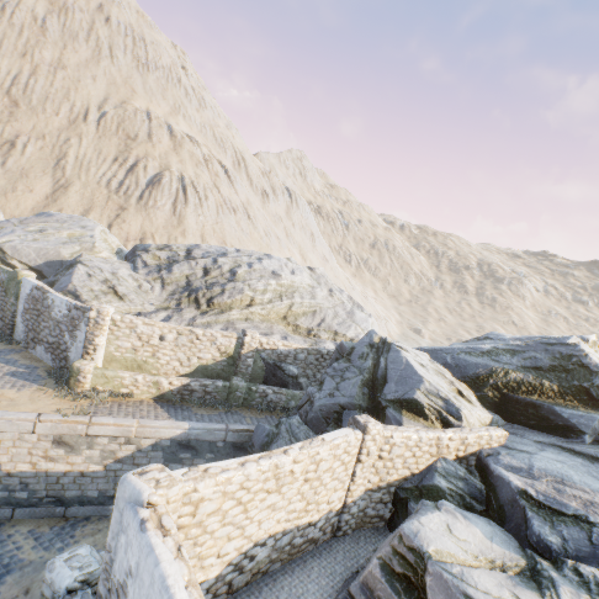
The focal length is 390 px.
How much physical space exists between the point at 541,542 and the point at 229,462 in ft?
23.1

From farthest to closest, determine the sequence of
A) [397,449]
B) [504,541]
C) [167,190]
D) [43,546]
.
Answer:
[167,190]
[43,546]
[397,449]
[504,541]

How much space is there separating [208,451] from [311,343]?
890 centimetres

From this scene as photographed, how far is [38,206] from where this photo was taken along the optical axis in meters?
44.1

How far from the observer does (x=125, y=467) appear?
13.6m

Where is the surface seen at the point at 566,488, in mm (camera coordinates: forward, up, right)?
(9490, -4865, 6849)

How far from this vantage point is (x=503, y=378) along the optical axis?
52.1 feet

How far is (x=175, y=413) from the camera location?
49.7 ft

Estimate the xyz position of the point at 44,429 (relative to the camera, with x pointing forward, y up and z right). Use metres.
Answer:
(12.45, -4.11, -7.94)

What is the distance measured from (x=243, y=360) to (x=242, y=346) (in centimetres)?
63

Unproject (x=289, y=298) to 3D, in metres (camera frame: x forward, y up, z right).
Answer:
(25.29, -0.05, -0.62)

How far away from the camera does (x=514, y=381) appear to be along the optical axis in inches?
622

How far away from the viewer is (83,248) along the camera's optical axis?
24.9 m

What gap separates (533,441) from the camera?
1331cm

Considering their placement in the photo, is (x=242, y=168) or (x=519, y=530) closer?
(x=519, y=530)

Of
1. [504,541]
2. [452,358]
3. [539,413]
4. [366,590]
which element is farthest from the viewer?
[452,358]

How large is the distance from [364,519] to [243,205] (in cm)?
6088

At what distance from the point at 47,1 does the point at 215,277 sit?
7197 cm

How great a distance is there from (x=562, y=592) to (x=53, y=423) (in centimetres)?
1375

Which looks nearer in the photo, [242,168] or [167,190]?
[167,190]

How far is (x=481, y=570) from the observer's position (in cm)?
654

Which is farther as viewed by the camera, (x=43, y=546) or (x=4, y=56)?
(x=4, y=56)

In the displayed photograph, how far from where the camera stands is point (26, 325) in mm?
18121
